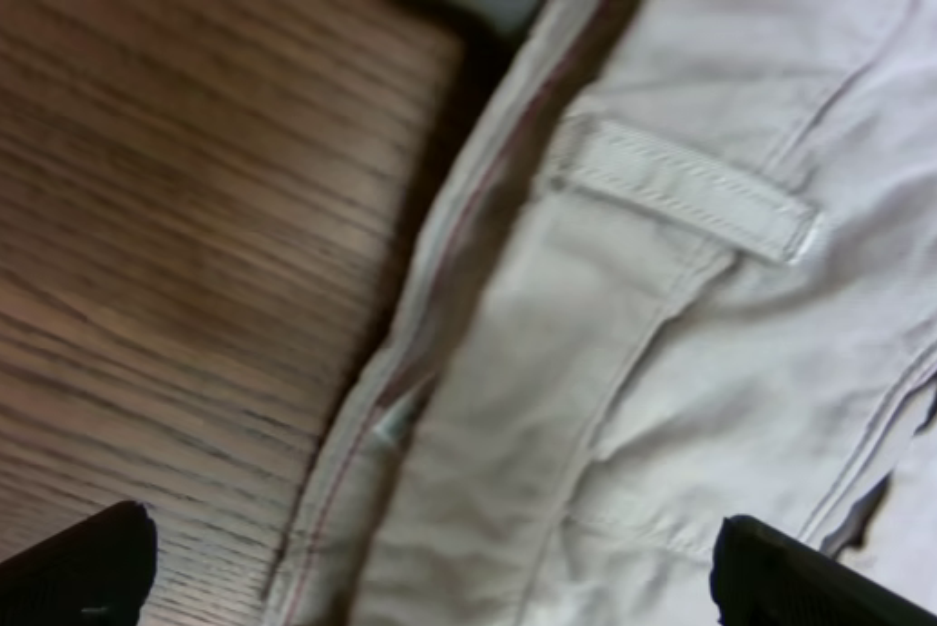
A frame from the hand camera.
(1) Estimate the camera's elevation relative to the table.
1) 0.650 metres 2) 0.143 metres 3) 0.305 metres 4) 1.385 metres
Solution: 2
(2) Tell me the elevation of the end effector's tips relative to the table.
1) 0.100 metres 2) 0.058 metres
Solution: 2
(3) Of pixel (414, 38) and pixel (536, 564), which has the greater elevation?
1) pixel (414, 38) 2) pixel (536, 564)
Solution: 2
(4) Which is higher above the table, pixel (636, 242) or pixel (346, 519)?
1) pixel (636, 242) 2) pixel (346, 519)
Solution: 1
